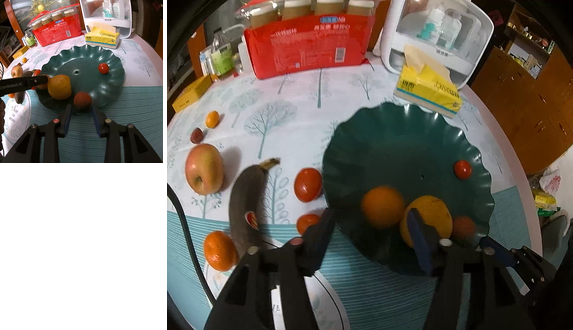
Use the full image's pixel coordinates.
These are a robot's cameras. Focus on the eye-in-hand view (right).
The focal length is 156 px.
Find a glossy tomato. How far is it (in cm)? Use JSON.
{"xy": [307, 184], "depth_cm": 14.6}
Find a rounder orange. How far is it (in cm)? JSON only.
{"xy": [383, 207], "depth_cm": 13.7}
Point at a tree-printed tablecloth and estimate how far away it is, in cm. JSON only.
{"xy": [299, 106], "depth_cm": 23.3}
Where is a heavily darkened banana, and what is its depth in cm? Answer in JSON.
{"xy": [246, 203], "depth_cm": 12.4}
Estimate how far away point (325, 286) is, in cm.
12.4
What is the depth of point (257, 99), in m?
0.230
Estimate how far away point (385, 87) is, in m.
0.300
